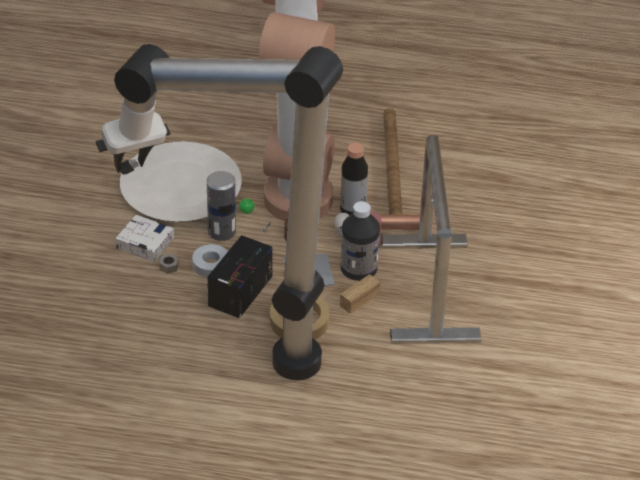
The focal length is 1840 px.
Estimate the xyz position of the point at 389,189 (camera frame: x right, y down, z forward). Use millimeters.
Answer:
(133, -97, 3511)

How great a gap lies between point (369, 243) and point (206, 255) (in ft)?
1.018

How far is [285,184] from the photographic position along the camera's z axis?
11.294 feet

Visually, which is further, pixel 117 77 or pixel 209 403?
pixel 209 403

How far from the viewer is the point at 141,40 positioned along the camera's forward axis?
12.721 ft

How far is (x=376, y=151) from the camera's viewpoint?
3.625m

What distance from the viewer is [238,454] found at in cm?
304.4

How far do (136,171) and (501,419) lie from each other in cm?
90.6

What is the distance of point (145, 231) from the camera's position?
3.401 metres

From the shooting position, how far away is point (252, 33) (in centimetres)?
390.4

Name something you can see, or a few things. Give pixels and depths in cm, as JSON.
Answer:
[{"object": "block", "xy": [359, 294], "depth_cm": 328.4}]

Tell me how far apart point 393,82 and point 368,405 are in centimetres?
89.9

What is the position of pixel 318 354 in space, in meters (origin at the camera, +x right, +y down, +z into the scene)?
(-0.003, 0.198, 3.167)

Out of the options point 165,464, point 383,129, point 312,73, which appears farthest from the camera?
point 383,129

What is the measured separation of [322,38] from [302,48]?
0.127 ft

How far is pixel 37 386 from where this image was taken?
10.322ft

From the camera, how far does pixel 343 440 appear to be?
307.1 centimetres

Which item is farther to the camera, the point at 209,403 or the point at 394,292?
the point at 394,292
